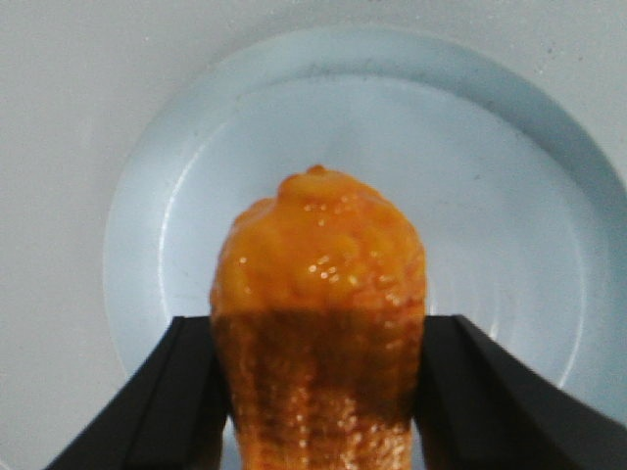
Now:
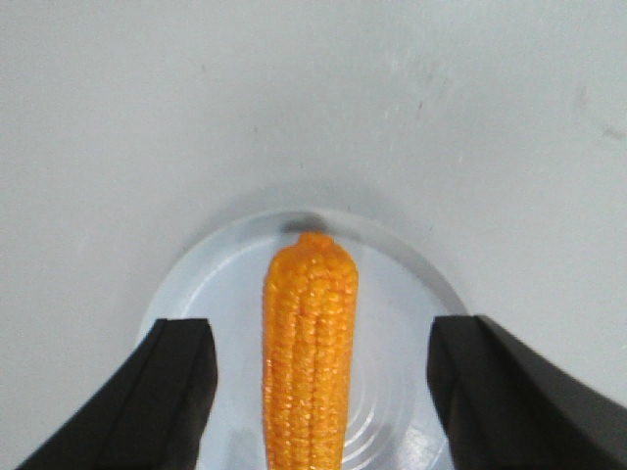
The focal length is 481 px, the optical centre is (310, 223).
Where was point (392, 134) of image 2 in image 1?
out of view
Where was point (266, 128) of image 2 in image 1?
out of view
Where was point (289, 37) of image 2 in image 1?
out of view
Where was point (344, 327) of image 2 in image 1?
moved
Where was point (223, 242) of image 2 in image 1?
[211, 88]
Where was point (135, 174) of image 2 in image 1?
out of view
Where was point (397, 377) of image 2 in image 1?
[490, 281]
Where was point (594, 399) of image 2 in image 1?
on the gripper
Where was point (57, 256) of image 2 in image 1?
out of view
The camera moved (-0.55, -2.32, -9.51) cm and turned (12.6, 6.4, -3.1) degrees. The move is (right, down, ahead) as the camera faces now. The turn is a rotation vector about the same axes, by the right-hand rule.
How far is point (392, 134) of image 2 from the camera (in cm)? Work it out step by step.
In image 1: out of view, so can't triangulate
Estimated depth ≈ 25.9 cm
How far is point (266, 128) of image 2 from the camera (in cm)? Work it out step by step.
In image 1: out of view, so can't triangulate
Estimated depth ≈ 26.9 cm
